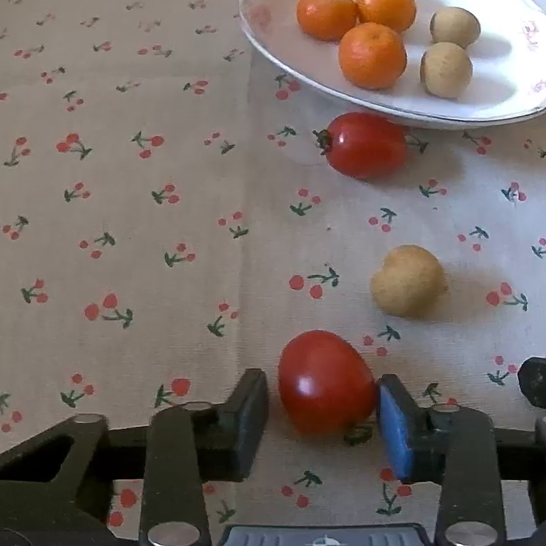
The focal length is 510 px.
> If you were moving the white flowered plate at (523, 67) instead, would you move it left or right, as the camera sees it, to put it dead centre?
left
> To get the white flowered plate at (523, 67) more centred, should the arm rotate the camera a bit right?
yes
